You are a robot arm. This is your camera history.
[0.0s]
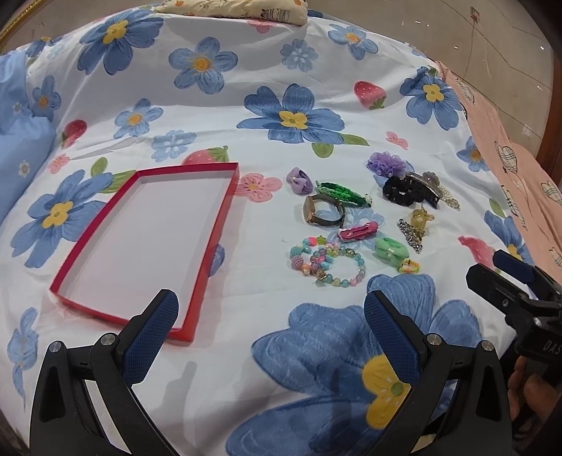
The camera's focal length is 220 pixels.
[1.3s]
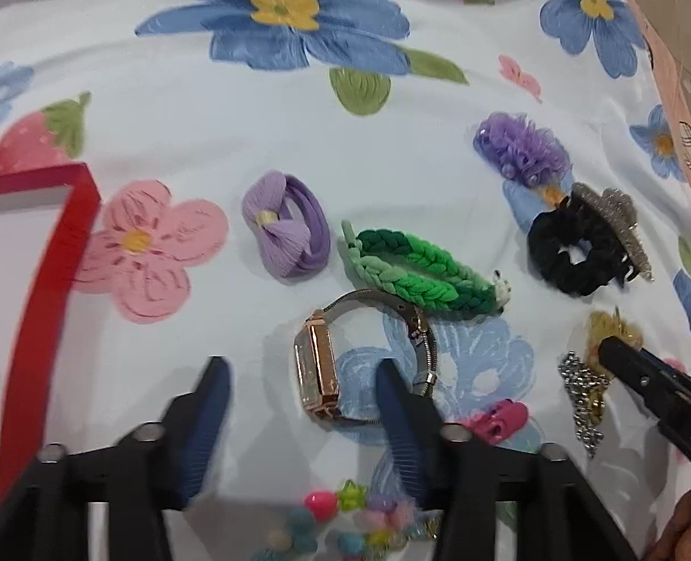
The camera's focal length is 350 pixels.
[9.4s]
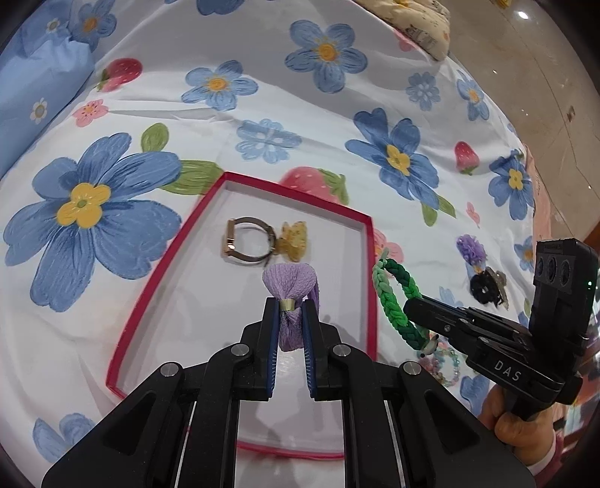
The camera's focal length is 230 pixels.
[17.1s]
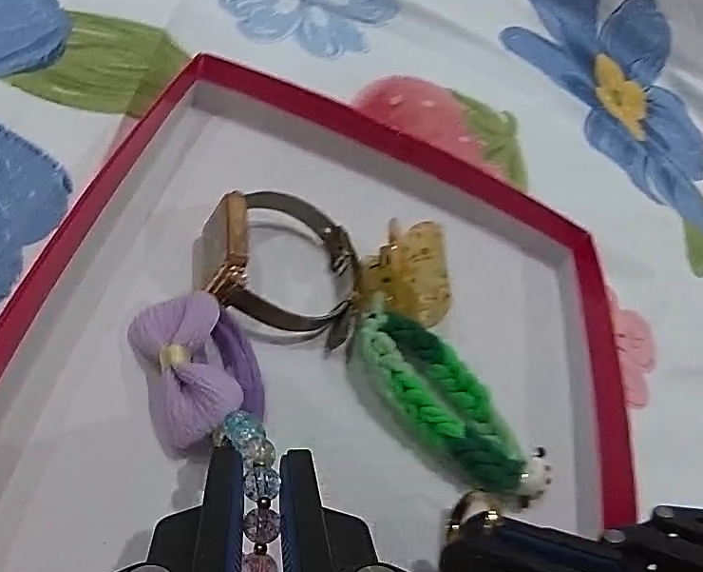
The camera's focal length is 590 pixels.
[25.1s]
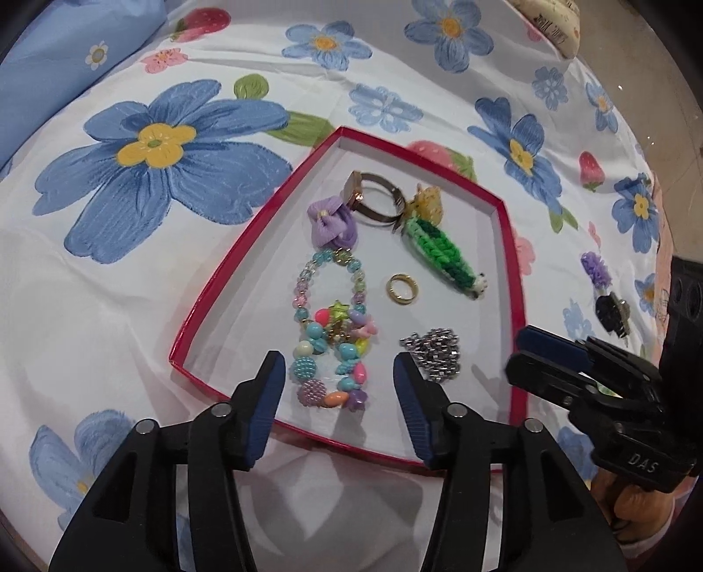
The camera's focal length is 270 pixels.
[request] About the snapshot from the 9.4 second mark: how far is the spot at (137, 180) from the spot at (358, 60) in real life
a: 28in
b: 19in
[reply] b
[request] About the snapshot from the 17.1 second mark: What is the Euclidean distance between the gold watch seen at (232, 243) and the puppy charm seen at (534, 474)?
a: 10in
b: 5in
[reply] b
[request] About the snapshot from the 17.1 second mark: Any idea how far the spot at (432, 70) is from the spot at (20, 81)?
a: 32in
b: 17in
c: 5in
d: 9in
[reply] d
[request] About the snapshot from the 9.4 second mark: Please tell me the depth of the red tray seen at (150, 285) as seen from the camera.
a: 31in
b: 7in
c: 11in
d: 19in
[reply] b
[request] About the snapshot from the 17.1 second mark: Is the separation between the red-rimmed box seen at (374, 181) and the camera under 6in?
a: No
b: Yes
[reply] a
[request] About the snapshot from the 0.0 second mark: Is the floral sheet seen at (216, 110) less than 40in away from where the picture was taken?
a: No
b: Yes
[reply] b
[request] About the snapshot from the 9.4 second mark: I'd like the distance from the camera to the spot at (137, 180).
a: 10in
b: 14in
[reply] a
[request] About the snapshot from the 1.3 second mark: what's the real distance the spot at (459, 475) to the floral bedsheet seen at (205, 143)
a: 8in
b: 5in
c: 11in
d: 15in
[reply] a
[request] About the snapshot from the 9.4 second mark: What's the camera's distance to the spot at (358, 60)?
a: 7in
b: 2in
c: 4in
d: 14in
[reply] d
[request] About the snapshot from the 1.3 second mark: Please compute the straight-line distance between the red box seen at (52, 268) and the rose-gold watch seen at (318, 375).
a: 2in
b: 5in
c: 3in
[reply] b
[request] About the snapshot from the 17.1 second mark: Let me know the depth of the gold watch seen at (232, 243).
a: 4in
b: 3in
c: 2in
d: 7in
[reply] d
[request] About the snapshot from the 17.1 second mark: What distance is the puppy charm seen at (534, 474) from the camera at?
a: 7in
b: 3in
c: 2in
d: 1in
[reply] a
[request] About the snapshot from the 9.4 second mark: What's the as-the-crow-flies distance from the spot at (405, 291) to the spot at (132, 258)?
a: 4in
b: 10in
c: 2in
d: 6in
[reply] b
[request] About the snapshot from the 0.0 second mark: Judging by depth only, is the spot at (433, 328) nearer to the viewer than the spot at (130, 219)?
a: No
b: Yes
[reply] b
